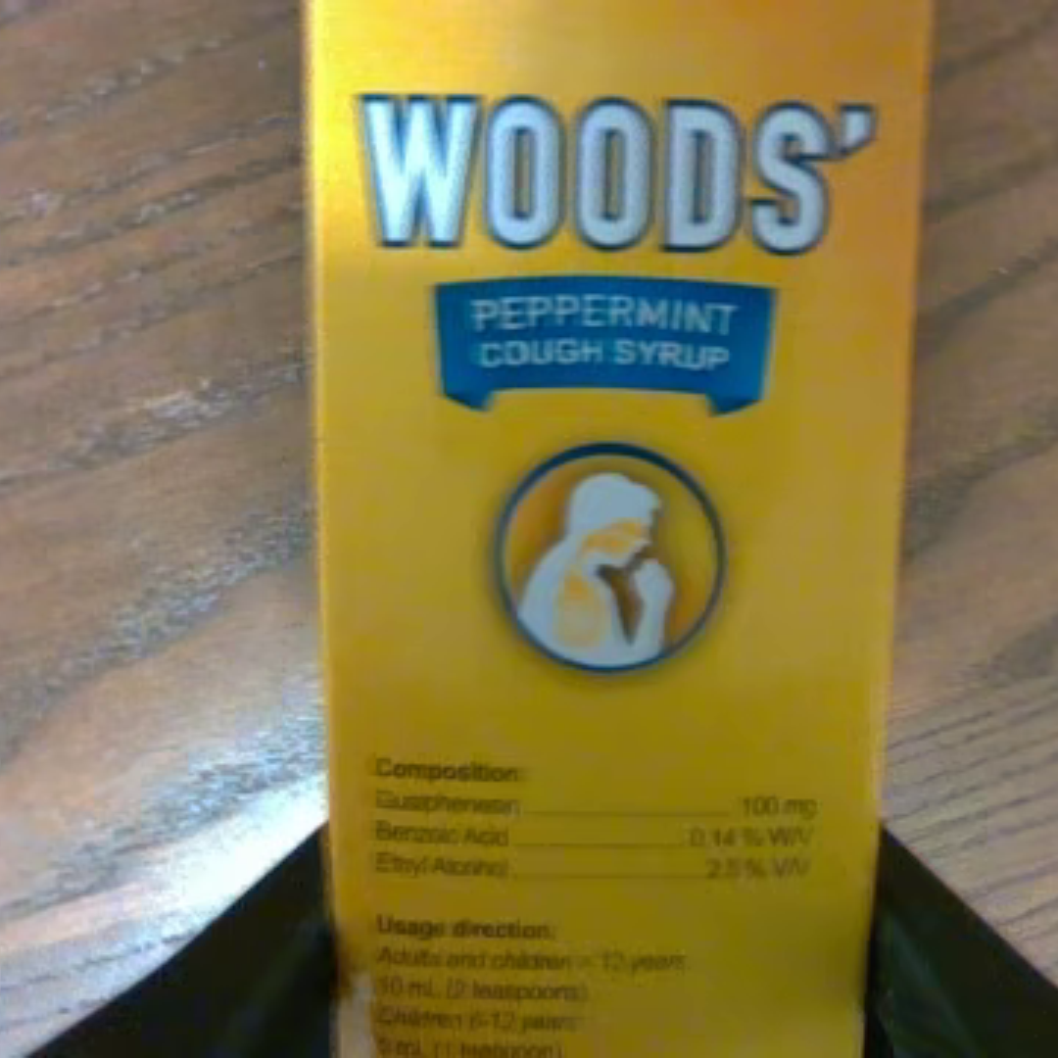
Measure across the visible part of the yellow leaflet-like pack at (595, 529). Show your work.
Physical size ~ 4.1 cm
Opposite edges: (321, 529), (897, 529)
Apparent size = 897 - 321 = 576 px
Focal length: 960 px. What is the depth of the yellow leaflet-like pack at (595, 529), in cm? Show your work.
Distance from the camera = focal length * physical size / apparent size = 960 * 4.1 / 576 = 6.8 cm
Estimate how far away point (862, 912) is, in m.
0.073
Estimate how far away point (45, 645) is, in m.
0.122
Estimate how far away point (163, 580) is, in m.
0.121
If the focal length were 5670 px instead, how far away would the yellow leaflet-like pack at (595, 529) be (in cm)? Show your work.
Distance from the camera = focal length * physical size / apparent size = 5670 * 4.1 / 576 = 40.4 cm
